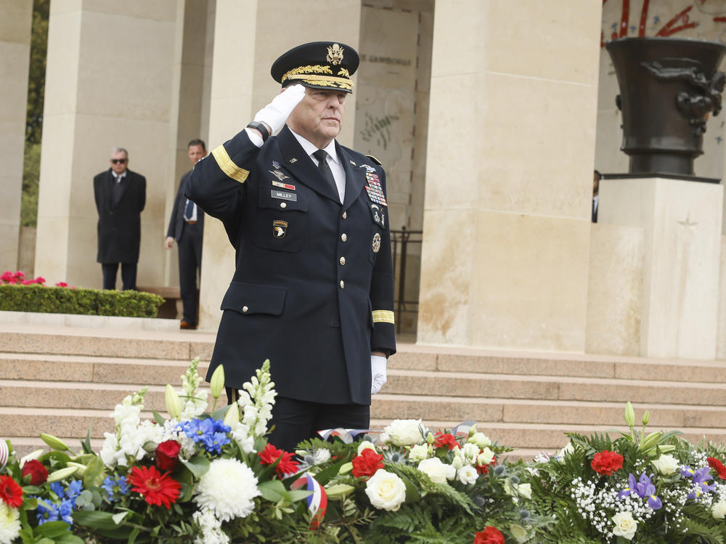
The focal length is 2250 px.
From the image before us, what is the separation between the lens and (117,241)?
86.1ft

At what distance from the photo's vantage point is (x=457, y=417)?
51.6ft

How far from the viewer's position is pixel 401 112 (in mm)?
32688

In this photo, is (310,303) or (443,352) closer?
(310,303)

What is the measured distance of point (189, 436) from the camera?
513 centimetres

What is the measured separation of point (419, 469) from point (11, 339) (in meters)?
9.63

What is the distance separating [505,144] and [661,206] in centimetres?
228

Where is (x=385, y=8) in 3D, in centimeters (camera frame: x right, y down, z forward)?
(33, -379, 3239)

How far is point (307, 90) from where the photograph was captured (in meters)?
7.55

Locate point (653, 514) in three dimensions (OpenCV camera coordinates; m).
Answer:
(0.88, 0.74, 6.85)

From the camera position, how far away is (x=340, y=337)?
24.8 ft

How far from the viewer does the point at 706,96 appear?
21.9 metres

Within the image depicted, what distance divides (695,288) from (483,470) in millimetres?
16309

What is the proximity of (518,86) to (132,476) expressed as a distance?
51.6 feet

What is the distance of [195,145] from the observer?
76.6ft

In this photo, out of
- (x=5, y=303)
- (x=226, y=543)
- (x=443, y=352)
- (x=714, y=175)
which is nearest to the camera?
(x=226, y=543)

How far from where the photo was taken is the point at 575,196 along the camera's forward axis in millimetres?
20774

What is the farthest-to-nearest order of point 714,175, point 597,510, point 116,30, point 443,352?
1. point 714,175
2. point 116,30
3. point 443,352
4. point 597,510

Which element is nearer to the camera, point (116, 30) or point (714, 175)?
point (116, 30)

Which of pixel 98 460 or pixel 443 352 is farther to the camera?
pixel 443 352

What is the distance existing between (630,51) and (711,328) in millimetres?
2829

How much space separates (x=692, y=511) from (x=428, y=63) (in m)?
26.1

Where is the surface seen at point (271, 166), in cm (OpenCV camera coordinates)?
(-30, -35, 752)
